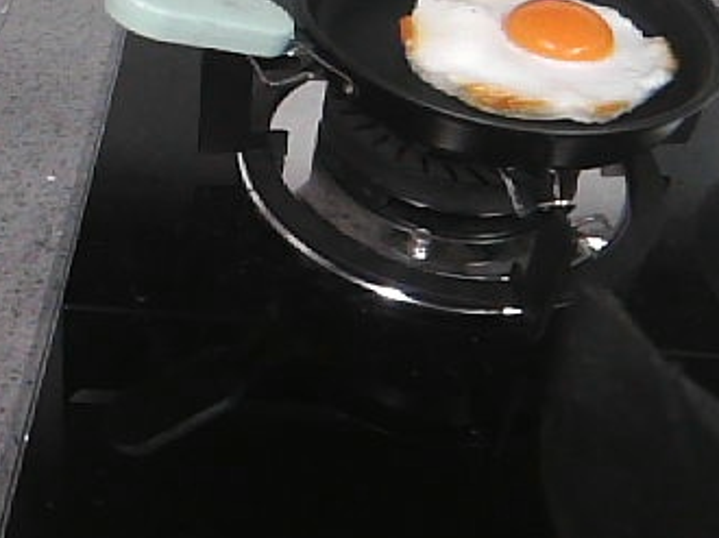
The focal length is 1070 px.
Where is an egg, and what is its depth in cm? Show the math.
Location: (513, 51)
Edge pixels: (402, 32), (673, 77)
Size in pixels = sqrt((673 - 402)^2 + (77 - 32)^2) = 275 px
True size: about 10.3 cm
Depth = focal length * true size / size in pixels = 1070 * 10.3 / 275 = 40.1 cm
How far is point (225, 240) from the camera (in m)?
0.414
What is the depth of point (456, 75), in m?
0.387
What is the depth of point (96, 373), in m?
0.358
